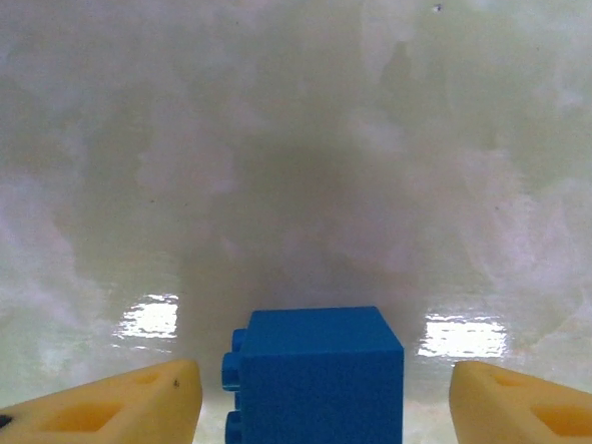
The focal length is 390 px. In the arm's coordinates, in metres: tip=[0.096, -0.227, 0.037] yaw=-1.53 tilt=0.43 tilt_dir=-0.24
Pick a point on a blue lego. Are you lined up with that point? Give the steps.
Blue lego: pixel (313, 376)
Where the gripper would land: (325, 356)
Offset right in the picture ≈ -0.004 m
Offset up in the picture ≈ -0.002 m
Picture right, in the arm's axes = (cos(yaw), sin(yaw)) = (cos(-1.53), sin(-1.53)) = (0.041, -0.999)
Picture up, in the arm's axes = (-sin(yaw), cos(yaw)) = (0.999, 0.041)
Move = offset right × picture right + offset up × picture up = -0.004 × (0.041, -0.999) + (-0.002) × (0.999, 0.041) = (-0.002, 0.004) m
Goal = tip + move = (0.096, -0.227) + (-0.002, 0.004) = (0.094, -0.223) m
Length of the move = √((-0.002)² + 0.004²) = 0.004 m
Lined up (within 0.02 m)? 0.004 < 0.02, so yes
